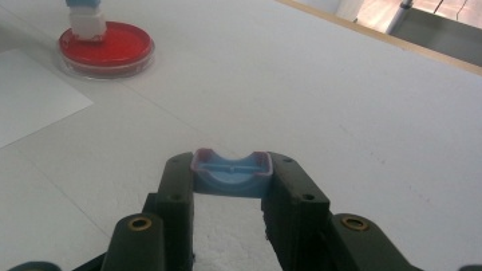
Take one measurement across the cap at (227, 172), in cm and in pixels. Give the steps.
Physical span ≈ 2.3 cm
Edges: (191, 170), (270, 175)
Span in the image = sqrt((270 - 191)^2 + (175 - 170)^2) = 79 px
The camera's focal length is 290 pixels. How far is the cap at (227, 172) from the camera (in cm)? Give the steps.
Distance from the camera = focal length * physical span / span in the image = 290 * 2.3 / 79 = 8.4 cm
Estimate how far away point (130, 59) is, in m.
0.229
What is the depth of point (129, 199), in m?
0.158
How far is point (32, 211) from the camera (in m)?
0.146
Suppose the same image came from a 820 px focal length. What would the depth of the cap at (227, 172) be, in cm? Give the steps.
Distance from the camera = focal length * physical span / span in the image = 820 * 2.3 / 79 = 23.9 cm
